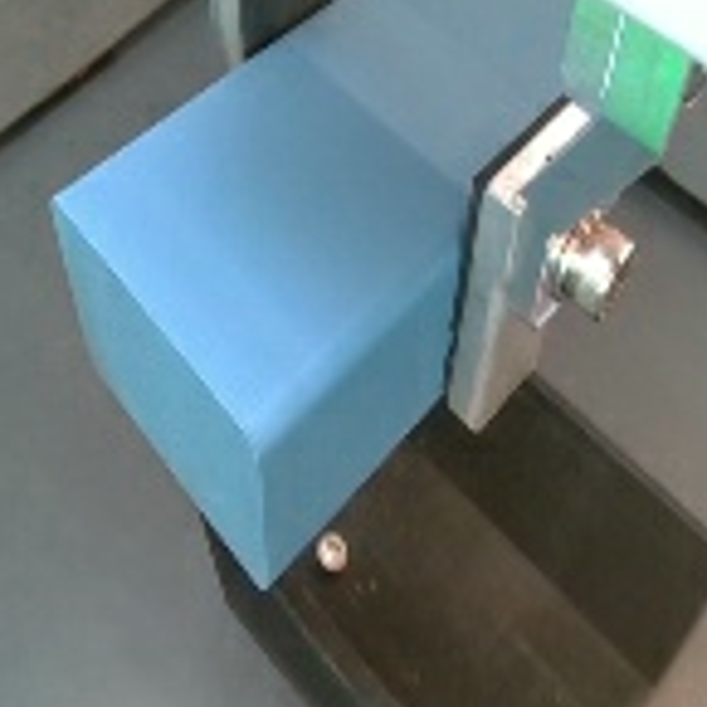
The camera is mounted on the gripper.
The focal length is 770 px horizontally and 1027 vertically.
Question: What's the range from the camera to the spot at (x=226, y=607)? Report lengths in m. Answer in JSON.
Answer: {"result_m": 0.259}

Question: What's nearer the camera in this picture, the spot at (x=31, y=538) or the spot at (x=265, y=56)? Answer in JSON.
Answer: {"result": "spot at (x=265, y=56)"}

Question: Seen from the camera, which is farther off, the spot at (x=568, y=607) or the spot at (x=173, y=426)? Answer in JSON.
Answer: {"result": "spot at (x=568, y=607)"}

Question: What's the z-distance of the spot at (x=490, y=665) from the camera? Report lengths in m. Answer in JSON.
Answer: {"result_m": 0.241}

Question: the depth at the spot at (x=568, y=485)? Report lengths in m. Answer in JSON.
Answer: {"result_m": 0.249}

